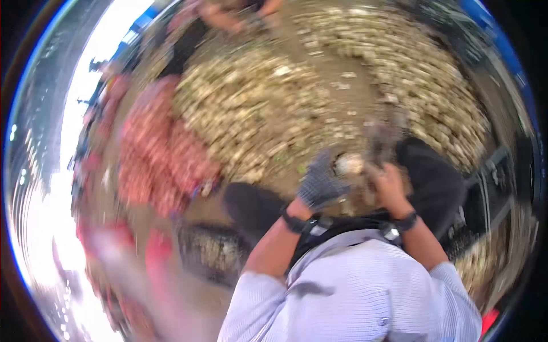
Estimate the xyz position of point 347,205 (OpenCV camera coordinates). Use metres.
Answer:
(0.327, 0.127, 0.749)

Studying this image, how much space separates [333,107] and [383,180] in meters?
0.58

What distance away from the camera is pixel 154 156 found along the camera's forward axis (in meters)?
0.81

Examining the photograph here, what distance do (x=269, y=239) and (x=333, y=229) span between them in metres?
0.20

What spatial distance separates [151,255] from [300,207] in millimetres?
1471

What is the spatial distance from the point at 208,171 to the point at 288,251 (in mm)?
625

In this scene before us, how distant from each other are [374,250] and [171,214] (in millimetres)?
1113

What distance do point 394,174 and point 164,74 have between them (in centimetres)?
142.3

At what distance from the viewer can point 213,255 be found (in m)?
0.88

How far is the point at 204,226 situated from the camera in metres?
0.91

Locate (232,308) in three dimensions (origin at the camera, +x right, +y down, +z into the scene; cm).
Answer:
(-7.8, 23.5, 24.3)

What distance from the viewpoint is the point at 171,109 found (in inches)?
28.39

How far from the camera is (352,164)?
31.3 cm

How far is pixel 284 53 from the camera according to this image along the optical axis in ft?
2.72

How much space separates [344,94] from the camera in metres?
0.75

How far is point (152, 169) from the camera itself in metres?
0.84

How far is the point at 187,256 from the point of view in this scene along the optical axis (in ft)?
3.01

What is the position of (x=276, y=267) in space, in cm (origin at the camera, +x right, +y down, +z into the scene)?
(0.1, 19.9, 35.2)
